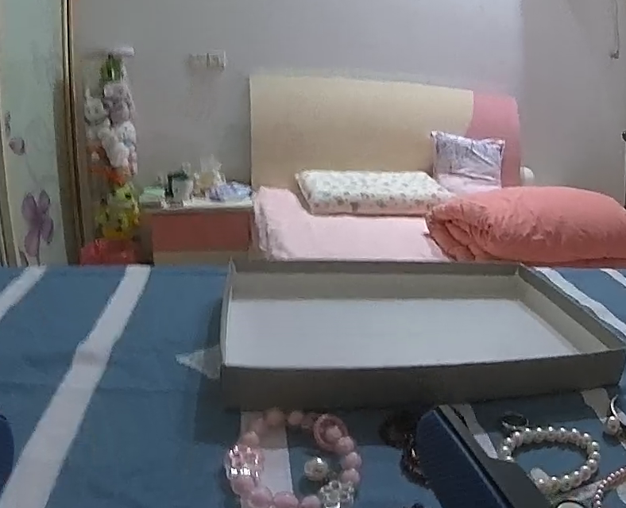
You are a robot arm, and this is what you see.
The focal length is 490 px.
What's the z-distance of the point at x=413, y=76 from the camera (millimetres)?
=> approximately 2398 millimetres
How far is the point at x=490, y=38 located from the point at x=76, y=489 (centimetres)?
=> approximately 280.5 centimetres
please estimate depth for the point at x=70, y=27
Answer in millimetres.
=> approximately 2007 millimetres
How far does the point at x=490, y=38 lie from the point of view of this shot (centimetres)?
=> approximately 241.0 centimetres
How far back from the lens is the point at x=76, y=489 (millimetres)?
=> approximately 213 millimetres
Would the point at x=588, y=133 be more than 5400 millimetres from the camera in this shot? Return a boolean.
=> false
